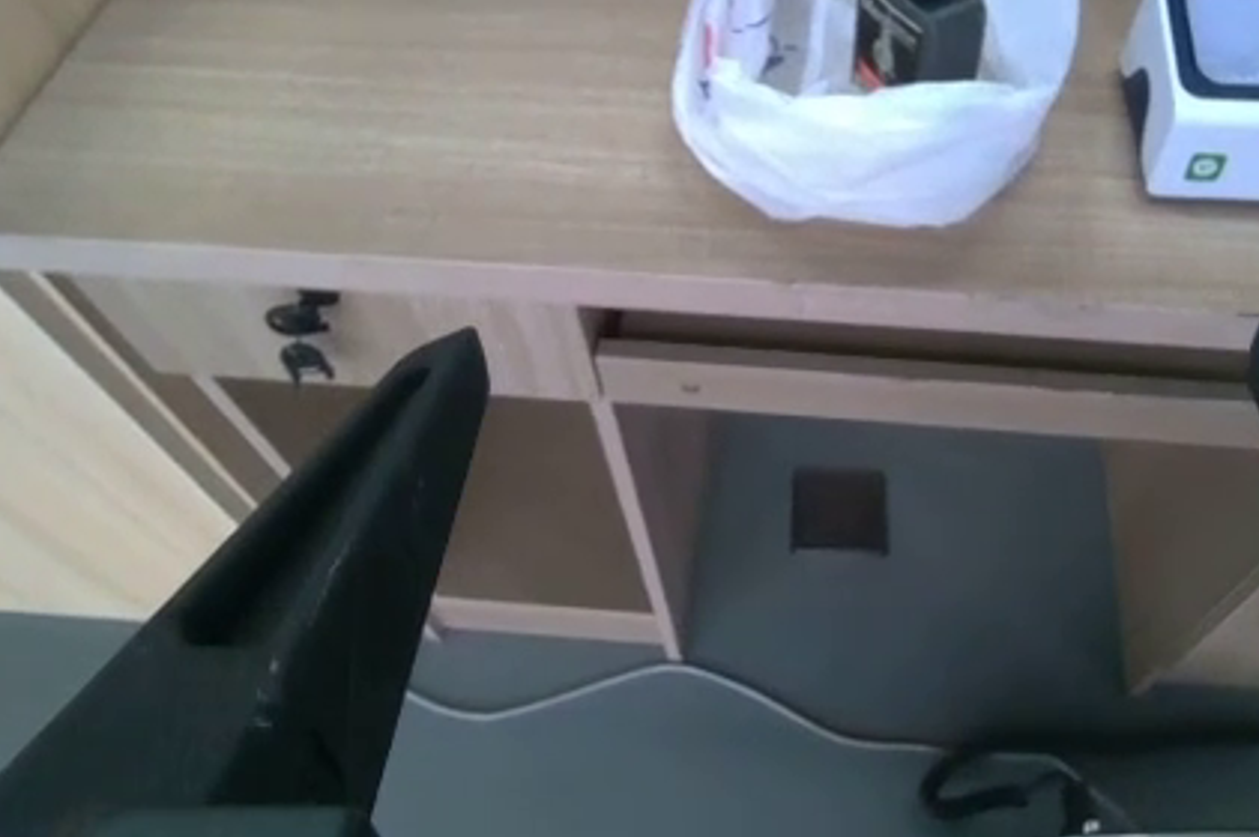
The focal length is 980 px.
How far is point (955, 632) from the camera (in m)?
1.125
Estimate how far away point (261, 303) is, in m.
0.538
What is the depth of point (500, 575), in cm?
102.0
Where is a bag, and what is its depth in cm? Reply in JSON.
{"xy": [895, 156], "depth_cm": 44.0}
